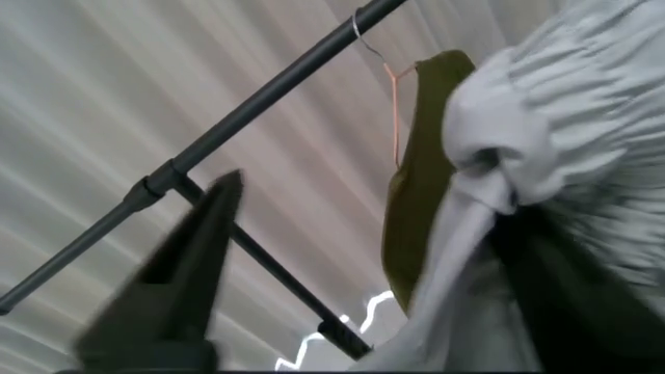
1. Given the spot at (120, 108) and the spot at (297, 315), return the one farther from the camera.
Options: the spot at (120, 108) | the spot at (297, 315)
the spot at (297, 315)
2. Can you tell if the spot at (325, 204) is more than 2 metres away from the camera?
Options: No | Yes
No
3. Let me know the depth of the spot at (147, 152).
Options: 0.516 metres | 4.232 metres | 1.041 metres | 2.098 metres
1.041 metres
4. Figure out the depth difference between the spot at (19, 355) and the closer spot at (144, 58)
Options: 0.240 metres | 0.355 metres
0.355 metres
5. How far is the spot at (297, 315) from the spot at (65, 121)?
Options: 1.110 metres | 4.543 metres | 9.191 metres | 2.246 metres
1.110 metres
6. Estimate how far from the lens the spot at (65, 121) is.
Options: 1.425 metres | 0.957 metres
0.957 metres
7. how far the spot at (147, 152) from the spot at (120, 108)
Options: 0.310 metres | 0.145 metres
0.145 metres
